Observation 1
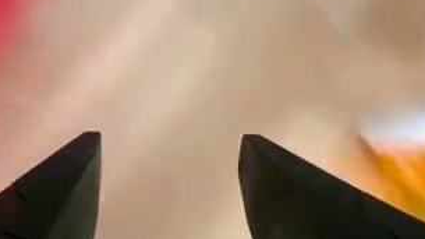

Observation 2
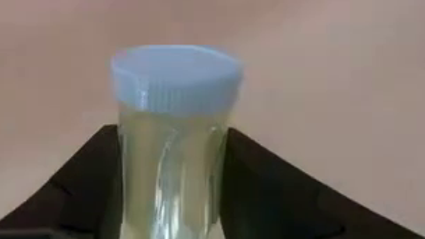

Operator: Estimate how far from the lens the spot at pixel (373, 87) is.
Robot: approximately 0.208 m
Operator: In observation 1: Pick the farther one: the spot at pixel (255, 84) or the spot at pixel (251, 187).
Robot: the spot at pixel (255, 84)
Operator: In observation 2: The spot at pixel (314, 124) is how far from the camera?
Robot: approximately 0.206 m
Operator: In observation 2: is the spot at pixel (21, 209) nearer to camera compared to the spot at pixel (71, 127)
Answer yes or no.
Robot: yes
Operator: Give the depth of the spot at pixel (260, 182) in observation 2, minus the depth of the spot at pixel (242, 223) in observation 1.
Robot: -0.134 m
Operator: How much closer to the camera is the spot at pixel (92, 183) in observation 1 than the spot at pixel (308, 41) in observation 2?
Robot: 0.114 m
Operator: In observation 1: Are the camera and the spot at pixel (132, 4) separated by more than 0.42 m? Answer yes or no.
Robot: no
